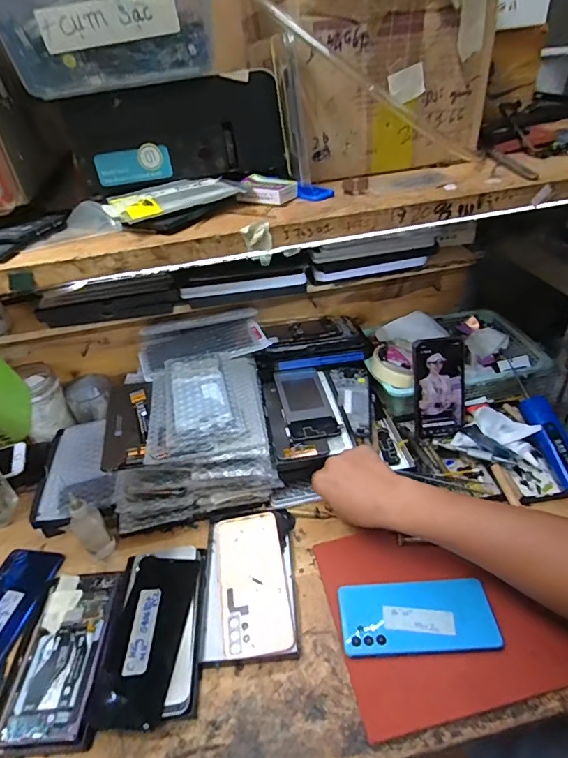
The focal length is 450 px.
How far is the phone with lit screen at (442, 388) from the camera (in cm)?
65.8
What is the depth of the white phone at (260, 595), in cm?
52.0
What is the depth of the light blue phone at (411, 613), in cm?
46.7
